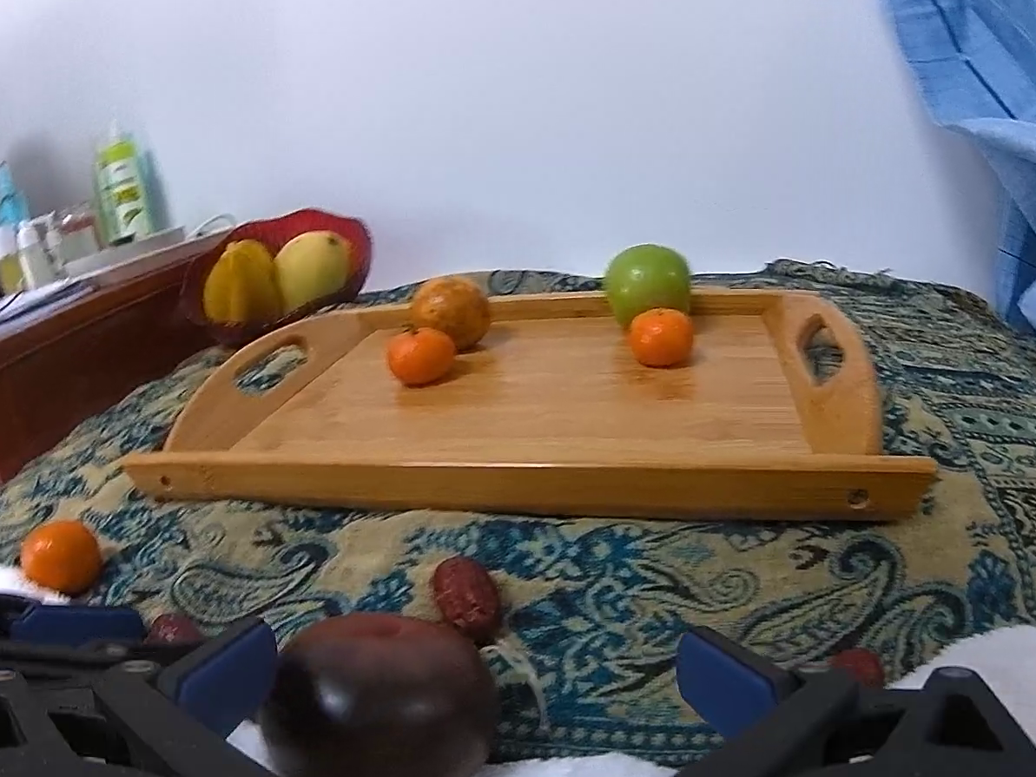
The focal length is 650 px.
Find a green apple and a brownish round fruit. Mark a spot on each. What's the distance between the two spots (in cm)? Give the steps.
Green apple: at (643, 279), depth ≈ 37.9 cm
Brownish round fruit: at (450, 306), depth ≈ 40.3 cm
Gap across the image ≈ 12.0 cm
Depth gap = 40.3 − 37.9 = 2.4 cm
Straight-line distance = √(gap across the image² + depth gap²) = √(12.0² + 2.4²) = 12.2 cm
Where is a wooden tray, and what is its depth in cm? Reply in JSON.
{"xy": [546, 420], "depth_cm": 31.6}
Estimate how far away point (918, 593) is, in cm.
18.4
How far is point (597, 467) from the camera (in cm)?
23.6
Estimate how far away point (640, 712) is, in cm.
17.8
